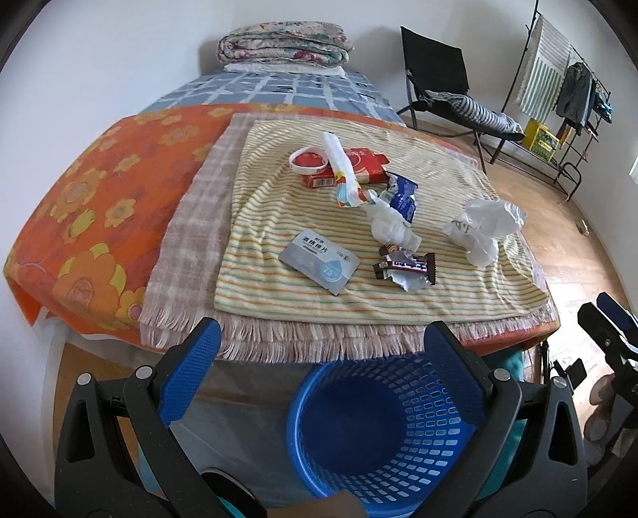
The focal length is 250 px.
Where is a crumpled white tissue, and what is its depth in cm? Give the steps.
Location: (388, 223)
Edge pixels: (365, 204), (413, 252)
Apparent size = √((413 − 365)² + (252 − 204)²) = 68 px
Actual size ≈ 8.5 cm
Distance from the camera = focal length × actual size / apparent size = 250 × 8.5 / 68 = 31.2 cm
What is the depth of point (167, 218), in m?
0.298
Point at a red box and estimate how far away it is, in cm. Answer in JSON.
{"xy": [367, 167], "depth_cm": 38.0}
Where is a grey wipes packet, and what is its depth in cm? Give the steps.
Location: (319, 267)
Edge pixels: (291, 240), (349, 278)
Apparent size = √((349 − 291)² + (278 − 240)²) = 69 px
Actual size ≈ 8.0 cm
Distance from the camera = focal length × actual size / apparent size = 250 × 8.0 / 69 = 29.0 cm
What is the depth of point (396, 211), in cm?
30.5
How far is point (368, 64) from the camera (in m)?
1.420
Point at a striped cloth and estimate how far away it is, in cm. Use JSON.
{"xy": [398, 295], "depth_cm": 26.8}
